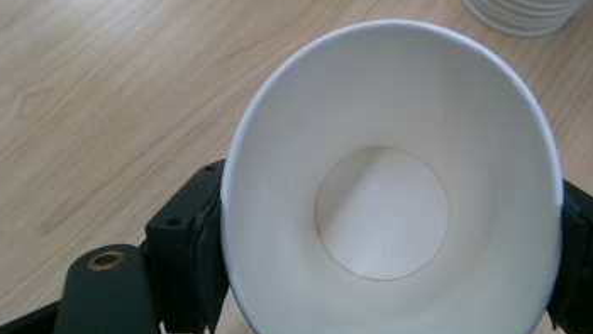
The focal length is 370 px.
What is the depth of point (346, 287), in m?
0.113
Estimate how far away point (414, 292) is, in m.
0.107
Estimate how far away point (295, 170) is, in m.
0.108
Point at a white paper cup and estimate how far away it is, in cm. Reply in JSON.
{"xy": [393, 178], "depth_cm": 13.5}
